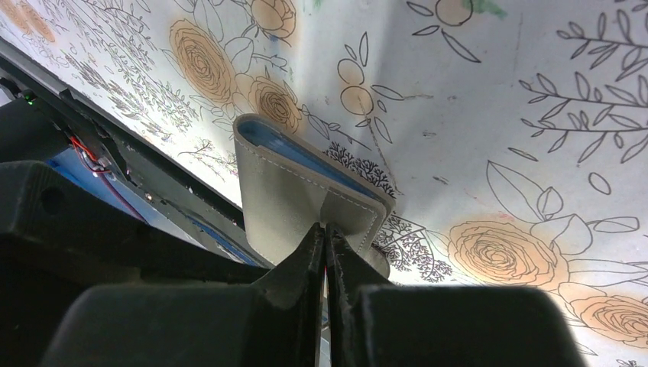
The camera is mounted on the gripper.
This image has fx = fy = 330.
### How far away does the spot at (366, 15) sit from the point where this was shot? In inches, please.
3.5 in or so.

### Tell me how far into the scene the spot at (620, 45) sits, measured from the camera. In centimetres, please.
6.4 cm from the camera.

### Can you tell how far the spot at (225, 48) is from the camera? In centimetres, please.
Approximately 13.1 cm.

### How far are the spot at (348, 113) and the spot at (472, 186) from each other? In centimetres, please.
About 4.8 cm apart.

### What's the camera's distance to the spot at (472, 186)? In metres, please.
0.107 m or so.

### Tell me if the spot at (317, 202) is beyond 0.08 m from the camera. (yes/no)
yes

